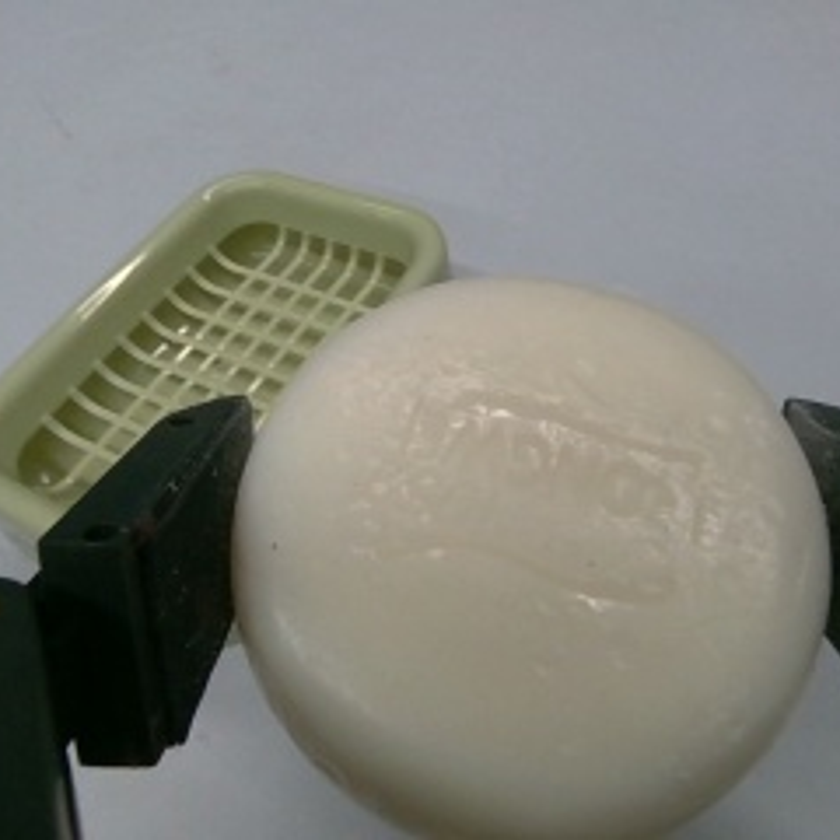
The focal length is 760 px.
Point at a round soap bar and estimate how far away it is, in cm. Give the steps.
Position in the image: (530, 533)
Opposite edges: (236, 560), (827, 560)
Span in the image = 827 − 236 = 591 px
Real span ≈ 6.4 cm
Distance = focal length × real span / span in the image = 760 × 6.4 / 591 = 8.2 cm
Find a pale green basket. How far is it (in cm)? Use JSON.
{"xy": [285, 253], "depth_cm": 22.8}
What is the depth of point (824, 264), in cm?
22.3
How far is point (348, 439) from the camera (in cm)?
8.5
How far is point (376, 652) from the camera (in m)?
0.076
